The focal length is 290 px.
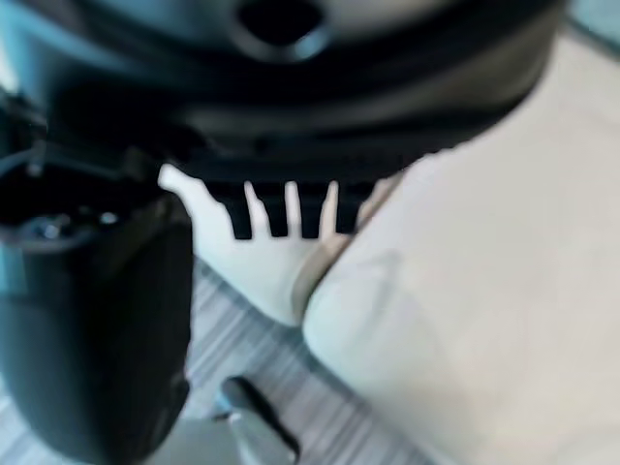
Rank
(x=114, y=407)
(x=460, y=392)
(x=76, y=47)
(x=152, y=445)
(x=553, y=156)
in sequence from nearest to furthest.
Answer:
(x=76, y=47), (x=114, y=407), (x=152, y=445), (x=460, y=392), (x=553, y=156)

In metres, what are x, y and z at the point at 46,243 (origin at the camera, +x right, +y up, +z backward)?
(-0.057, 0.000, -0.064)

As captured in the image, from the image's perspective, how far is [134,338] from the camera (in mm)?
86

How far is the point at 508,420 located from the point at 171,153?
0.222 metres

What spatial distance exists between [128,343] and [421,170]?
208 millimetres

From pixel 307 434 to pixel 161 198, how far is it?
575mm

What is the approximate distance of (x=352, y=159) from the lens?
0.073 meters

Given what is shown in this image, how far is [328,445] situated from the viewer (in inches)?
20.49

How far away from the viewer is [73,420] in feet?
0.280

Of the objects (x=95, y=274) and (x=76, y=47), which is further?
(x=95, y=274)

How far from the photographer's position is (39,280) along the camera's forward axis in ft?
0.211

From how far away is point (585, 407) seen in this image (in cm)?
16.6

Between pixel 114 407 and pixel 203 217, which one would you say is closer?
pixel 114 407

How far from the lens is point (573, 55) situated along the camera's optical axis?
0.235 meters

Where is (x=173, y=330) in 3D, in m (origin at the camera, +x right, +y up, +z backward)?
(-0.045, -0.029, -0.098)

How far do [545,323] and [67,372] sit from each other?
235 mm

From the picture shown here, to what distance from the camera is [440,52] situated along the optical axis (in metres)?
0.051

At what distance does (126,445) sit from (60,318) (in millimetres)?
58

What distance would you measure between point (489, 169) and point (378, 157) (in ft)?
0.601

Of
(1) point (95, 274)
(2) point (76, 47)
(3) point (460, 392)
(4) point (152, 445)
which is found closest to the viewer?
(2) point (76, 47)

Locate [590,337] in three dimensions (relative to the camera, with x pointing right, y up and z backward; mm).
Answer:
(170, -57, -175)

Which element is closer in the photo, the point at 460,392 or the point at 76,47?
the point at 76,47

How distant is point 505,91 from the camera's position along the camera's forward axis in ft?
0.202
